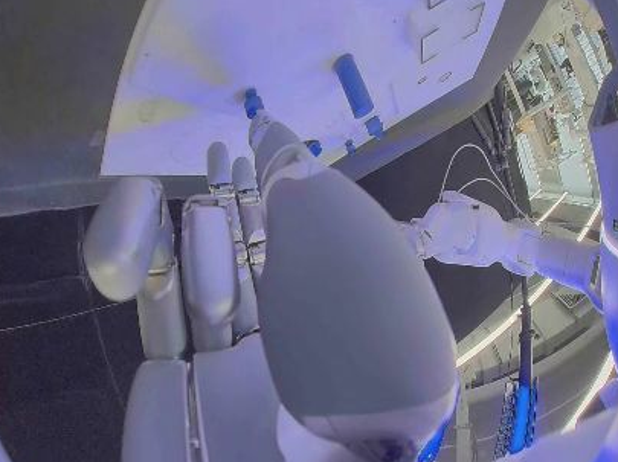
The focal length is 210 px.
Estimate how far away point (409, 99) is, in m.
0.266
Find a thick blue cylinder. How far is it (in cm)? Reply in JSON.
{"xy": [345, 67], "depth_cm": 13.6}
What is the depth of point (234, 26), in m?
0.093
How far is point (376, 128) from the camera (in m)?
0.270
